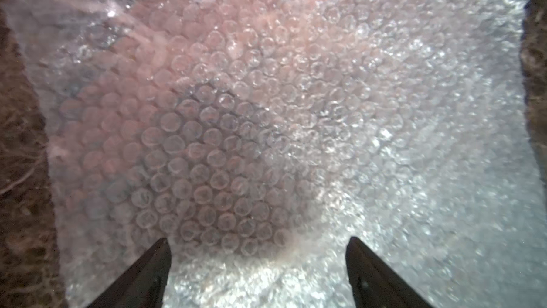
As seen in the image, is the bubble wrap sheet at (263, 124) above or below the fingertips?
Above
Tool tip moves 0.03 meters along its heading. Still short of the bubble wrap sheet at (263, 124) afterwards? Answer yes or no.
Yes
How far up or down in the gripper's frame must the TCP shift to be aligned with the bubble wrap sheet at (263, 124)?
Up 0.038 meters
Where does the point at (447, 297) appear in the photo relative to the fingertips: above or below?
Below
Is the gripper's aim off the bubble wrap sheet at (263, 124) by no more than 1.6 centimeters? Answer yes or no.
No
